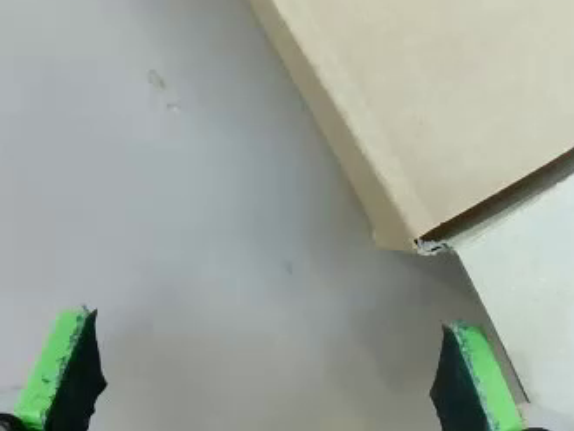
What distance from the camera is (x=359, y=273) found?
0.778 feet

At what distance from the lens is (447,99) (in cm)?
13.2

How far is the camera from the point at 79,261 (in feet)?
0.798

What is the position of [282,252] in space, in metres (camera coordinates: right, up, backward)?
(-0.002, -0.014, -0.239)

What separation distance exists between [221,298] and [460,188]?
5.12 inches

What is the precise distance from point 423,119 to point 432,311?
0.396ft

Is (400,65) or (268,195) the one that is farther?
(268,195)

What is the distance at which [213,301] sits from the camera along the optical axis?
0.240 m

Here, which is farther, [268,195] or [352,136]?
[268,195]

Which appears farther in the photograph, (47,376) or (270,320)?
(270,320)

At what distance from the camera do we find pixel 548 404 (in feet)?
0.433

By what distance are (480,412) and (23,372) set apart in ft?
0.653

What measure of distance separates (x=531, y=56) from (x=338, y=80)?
0.144 ft

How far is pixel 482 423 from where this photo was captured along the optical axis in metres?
0.108

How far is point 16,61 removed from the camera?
0.812 feet

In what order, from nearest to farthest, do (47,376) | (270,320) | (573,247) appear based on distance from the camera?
(47,376) < (573,247) < (270,320)

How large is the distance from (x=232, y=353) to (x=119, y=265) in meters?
0.056

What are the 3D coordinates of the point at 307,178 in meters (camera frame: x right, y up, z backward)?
(0.008, 0.014, -0.239)

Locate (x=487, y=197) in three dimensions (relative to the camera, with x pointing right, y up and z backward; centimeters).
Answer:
(4.3, 0.4, -13.1)

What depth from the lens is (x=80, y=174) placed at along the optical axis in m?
0.244

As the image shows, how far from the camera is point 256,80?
0.792ft

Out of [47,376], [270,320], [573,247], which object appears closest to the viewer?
[47,376]
